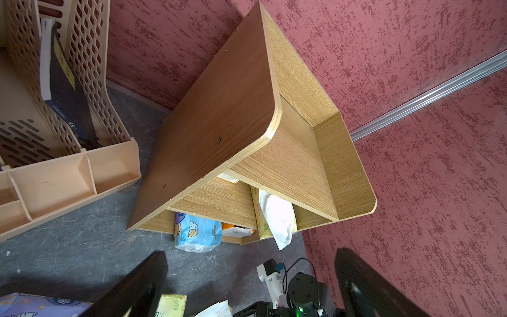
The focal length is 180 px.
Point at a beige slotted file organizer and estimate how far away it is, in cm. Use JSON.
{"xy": [55, 176], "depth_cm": 30.1}
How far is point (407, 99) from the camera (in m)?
0.713
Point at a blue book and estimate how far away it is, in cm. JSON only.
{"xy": [62, 93], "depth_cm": 27.1}
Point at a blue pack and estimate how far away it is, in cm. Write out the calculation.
Position in the image: (198, 232)
Endpoints: (174, 229), (221, 240)
Apparent size = √((221 − 174)² + (240 − 229)²) = 48 px
True size ≈ 11.4 cm
Distance = focal length × true size / apparent size = 180 × 11.4 / 48 = 42.8 cm
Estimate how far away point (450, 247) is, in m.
0.571
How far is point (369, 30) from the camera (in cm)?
45.9
